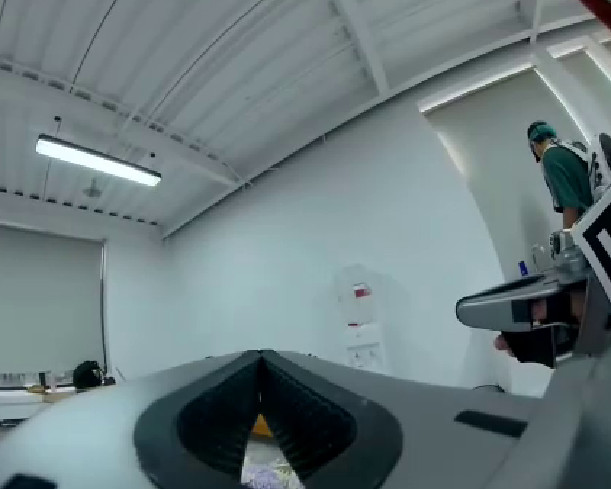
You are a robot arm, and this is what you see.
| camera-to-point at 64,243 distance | 188 centimeters |
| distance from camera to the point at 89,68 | 80 centimeters |
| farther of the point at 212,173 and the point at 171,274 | the point at 171,274 |
